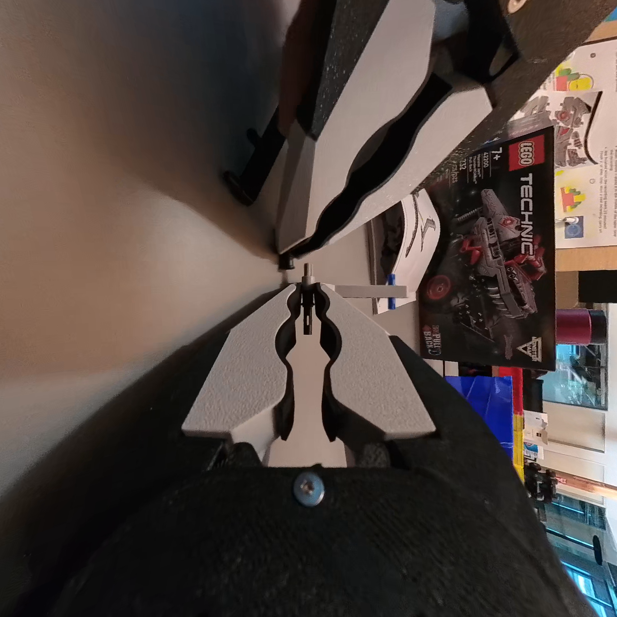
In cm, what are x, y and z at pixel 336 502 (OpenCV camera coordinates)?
(0.5, 3.6, 4.8)

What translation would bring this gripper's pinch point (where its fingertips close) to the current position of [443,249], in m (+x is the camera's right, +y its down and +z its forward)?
(0.178, -0.064, 0.188)

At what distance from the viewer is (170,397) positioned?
2.81 inches

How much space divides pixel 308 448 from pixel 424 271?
25.6 centimetres

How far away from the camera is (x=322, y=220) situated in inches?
5.14

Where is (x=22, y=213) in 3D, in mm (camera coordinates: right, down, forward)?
(-76, -25, 68)

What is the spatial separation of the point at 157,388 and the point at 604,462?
26.636 ft

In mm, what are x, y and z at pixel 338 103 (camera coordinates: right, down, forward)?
(9, -63, 79)

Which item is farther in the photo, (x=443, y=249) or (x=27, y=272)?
(x=443, y=249)

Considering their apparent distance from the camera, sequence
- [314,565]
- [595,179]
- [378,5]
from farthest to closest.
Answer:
1. [595,179]
2. [378,5]
3. [314,565]

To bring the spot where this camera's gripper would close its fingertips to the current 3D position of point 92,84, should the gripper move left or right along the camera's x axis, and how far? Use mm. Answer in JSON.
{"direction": "left", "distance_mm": 67}

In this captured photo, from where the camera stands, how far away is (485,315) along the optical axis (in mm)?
318

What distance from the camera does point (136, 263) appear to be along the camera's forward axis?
90 mm

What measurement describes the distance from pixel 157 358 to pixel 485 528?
0.101 metres

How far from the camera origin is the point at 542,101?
1.197 feet

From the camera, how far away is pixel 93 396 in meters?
0.080

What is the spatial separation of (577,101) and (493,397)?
430 mm

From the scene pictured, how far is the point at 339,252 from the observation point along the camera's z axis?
0.641 ft

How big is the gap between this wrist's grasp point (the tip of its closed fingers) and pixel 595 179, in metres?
0.489

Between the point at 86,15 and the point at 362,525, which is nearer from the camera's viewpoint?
the point at 362,525

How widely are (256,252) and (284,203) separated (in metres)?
0.029

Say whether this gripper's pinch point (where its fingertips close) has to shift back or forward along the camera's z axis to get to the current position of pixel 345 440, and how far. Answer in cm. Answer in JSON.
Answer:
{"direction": "back", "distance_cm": 7.9}

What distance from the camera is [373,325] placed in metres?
0.099

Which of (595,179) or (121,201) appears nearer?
(121,201)

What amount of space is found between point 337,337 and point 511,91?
11.1 cm

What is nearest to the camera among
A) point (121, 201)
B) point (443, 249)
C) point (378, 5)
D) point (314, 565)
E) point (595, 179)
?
point (314, 565)

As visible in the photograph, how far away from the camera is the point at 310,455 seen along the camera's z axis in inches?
6.53
